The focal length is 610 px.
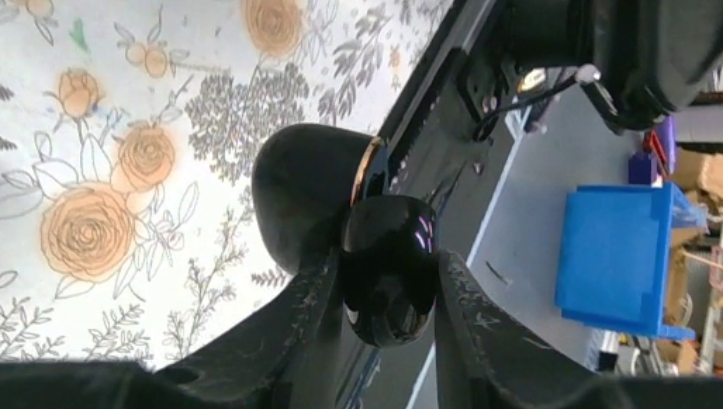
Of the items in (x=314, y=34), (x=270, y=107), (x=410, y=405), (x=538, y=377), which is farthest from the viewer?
(x=410, y=405)

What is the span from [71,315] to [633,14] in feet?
0.77

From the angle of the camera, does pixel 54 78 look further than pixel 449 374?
Yes

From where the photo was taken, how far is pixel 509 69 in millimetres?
514

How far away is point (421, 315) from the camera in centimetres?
13.0

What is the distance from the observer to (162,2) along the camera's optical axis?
27.6 centimetres

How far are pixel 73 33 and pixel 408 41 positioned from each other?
0.777 feet

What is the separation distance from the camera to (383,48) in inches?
15.84

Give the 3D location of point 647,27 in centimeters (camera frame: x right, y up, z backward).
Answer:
(7.7, 4.7, -15.6)

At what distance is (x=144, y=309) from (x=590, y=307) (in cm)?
49.0

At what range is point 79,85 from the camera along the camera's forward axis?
0.819 ft

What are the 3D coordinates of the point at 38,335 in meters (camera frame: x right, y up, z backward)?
(-0.126, -0.051, -0.244)

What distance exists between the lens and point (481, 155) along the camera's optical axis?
50.6cm

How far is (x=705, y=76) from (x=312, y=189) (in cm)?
11.6

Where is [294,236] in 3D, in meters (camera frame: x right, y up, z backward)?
(-0.015, -0.007, -0.139)

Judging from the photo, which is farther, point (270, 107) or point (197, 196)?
point (270, 107)

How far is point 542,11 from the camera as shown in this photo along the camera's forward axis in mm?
494

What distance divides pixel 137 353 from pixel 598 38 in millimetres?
230

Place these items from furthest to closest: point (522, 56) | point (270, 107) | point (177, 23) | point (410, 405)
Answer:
point (522, 56), point (410, 405), point (270, 107), point (177, 23)

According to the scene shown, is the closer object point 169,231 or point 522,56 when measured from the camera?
point 169,231

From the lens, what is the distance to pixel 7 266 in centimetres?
23.4

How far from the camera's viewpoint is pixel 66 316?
25.2 centimetres

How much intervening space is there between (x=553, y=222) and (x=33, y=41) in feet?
1.75
